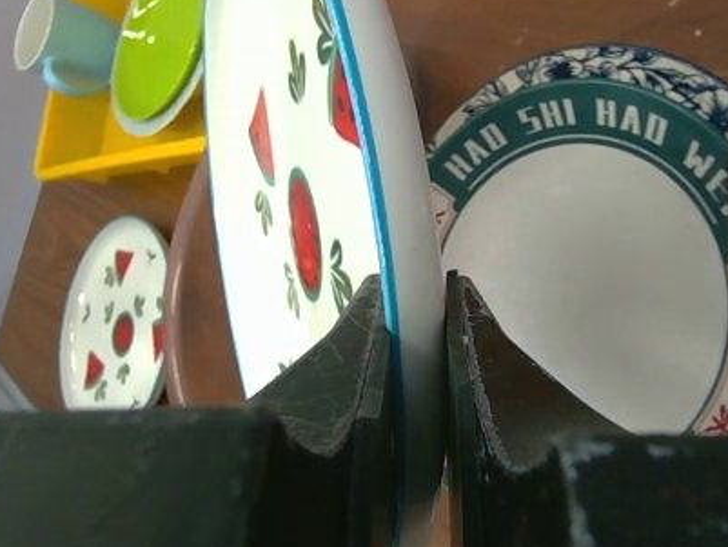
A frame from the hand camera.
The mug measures 4.2 inches across.
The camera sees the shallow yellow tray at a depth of 29.4 inches.
